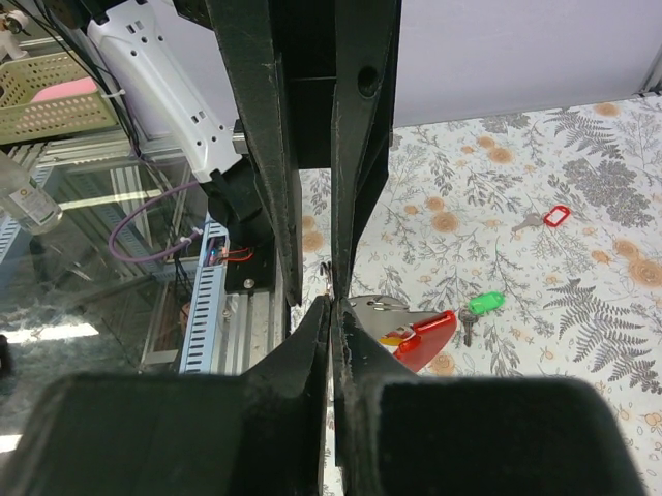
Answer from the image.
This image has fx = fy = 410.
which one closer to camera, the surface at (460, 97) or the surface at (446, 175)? The surface at (446, 175)
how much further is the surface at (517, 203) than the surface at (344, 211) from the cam 46.3 centimetres
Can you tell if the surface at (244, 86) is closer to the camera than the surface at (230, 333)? Yes
